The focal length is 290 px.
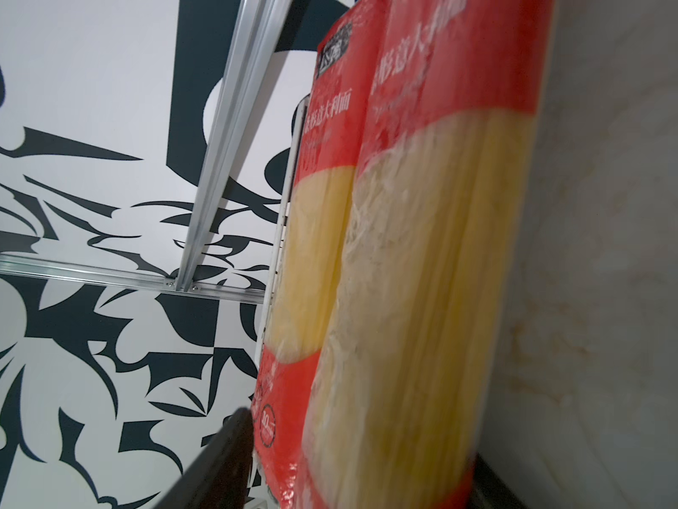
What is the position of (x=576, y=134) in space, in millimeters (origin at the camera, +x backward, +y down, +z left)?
(-82, -32, -68)

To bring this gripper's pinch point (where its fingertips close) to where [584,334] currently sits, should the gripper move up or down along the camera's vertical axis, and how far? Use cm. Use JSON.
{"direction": "up", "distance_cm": 3.2}

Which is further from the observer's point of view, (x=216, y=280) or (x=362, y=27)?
(x=216, y=280)

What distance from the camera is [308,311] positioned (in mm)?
159

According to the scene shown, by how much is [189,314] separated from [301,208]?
0.75 m

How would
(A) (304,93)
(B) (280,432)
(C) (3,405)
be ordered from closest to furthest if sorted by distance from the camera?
1. (B) (280,432)
2. (A) (304,93)
3. (C) (3,405)

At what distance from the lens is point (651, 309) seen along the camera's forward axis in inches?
2.53

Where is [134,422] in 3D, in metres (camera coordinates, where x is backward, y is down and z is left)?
(-0.664, 0.369, 0.478)

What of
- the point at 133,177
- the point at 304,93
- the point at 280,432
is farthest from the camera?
the point at 133,177

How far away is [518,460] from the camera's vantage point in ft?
0.27

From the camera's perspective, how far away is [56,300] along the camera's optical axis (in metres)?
0.66

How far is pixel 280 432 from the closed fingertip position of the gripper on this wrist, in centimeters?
8.1

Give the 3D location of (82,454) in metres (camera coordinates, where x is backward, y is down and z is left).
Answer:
(-0.602, 0.399, 0.546)

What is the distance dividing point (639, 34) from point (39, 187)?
62.7 centimetres

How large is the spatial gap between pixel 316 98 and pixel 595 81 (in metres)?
0.15

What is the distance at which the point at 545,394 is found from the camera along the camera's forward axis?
0.08 metres

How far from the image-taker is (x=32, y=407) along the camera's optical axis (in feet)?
1.92

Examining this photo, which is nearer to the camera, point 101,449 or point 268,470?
point 268,470

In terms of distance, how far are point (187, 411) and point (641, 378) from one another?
0.88m

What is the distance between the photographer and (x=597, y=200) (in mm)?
75

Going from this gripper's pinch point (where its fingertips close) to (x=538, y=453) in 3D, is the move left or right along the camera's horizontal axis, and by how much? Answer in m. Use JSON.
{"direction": "right", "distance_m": 0.055}

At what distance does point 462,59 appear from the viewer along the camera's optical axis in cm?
7.0

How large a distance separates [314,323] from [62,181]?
483mm

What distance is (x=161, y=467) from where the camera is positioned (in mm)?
663

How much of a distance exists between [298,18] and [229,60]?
6.9 centimetres

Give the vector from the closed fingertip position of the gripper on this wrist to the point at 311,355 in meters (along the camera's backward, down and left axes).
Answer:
(-0.057, -0.001, 0.014)

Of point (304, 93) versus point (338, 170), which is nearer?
point (338, 170)
